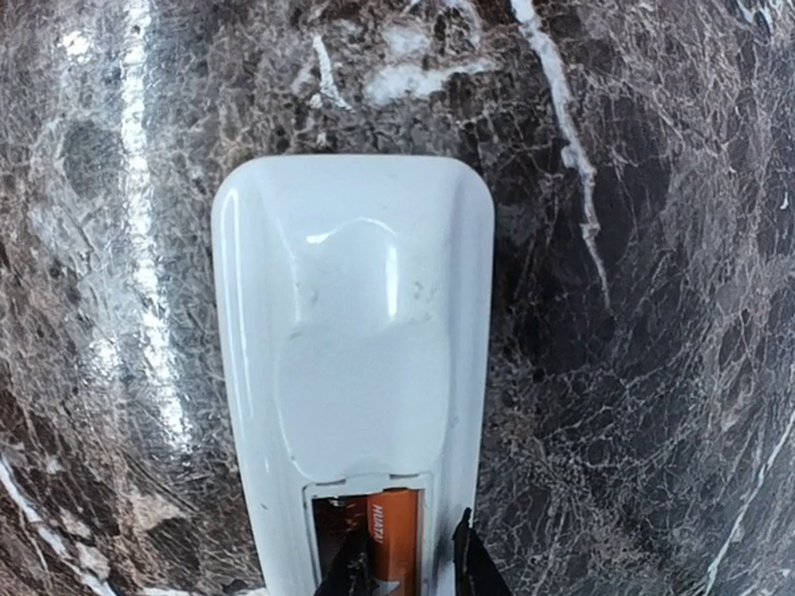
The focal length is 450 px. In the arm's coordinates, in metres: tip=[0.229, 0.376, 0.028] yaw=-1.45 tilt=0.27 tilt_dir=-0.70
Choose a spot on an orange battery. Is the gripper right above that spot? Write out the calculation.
Orange battery: at (391, 509)
Where the gripper would land: (411, 547)
Gap right in the image: about -0.006 m
Gap up in the image: about 0.019 m
Image right, in the arm's axes = (cos(yaw), sin(yaw)) = (cos(-1.45), sin(-1.45)) = (0.121, -0.993)
Image up, in the arm's axes = (-sin(yaw), cos(yaw)) = (0.993, 0.121)
Move = gap right * image right + gap up * image up = -0.006 * (0.121, -0.993) + 0.019 * (0.993, 0.121) = (0.018, 0.008) m
Goal = tip + move = (0.229, 0.376) + (0.018, 0.008) = (0.247, 0.384) m
Length of the move = sqrt(0.018^2 + 0.008^2) = 0.01970 m
Lined up (within 0.02 m)? 0.01970 < 0.02, so yes
